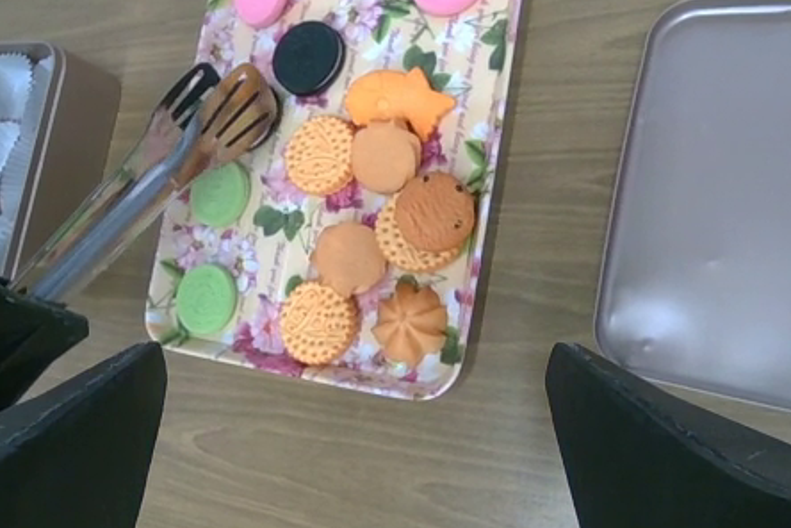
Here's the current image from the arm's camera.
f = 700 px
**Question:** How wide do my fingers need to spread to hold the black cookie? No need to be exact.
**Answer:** around 5 cm

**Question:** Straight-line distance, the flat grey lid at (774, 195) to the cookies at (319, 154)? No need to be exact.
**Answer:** around 23 cm

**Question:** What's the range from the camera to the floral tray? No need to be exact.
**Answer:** around 38 cm

